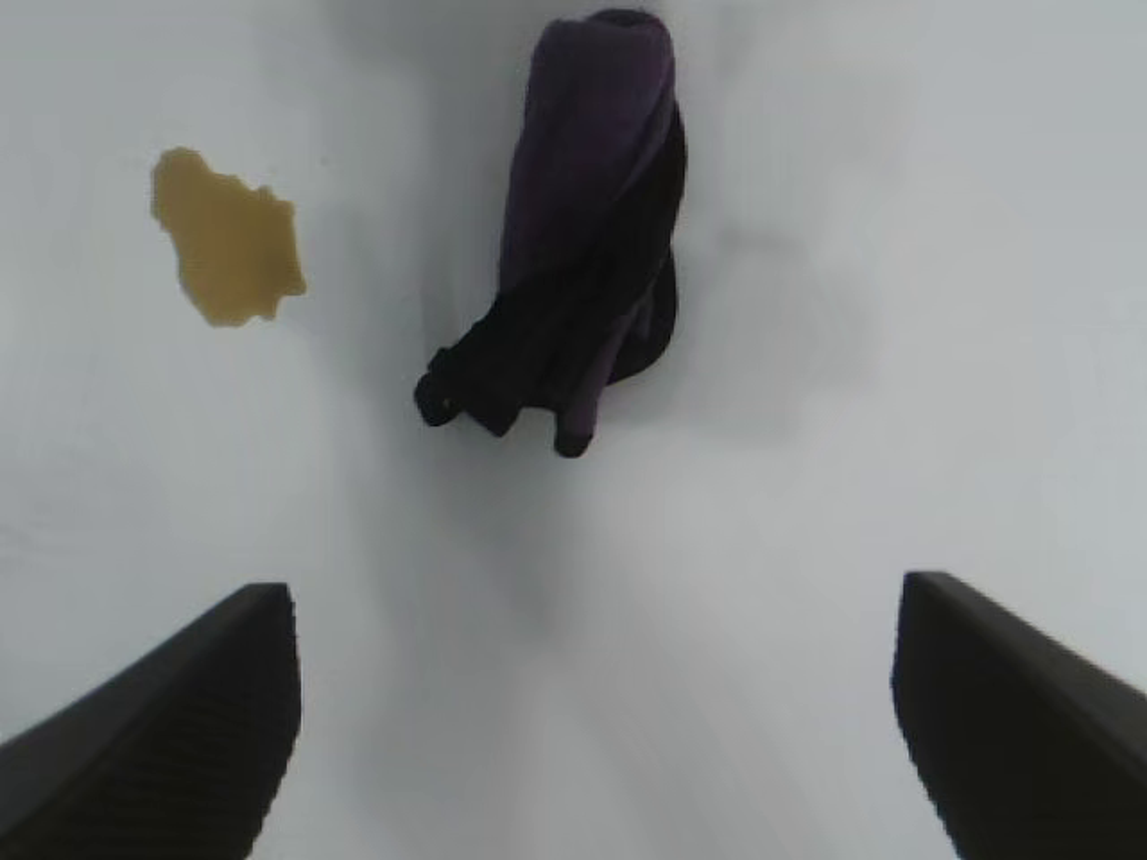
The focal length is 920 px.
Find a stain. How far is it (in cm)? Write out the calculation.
Location: (233, 232)
Endpoints: (217, 175), (241, 325)
Size in the image = sqrt((241 - 217)^2 + (325 - 175)^2) = 152 px
Actual size ≈ 5.3 cm
Distance = focal length * actual size / size in the image = 920 * 5.3 / 152 = 32.1 cm
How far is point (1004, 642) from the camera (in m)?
0.098
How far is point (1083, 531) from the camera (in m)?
0.241
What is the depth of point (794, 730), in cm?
27.7
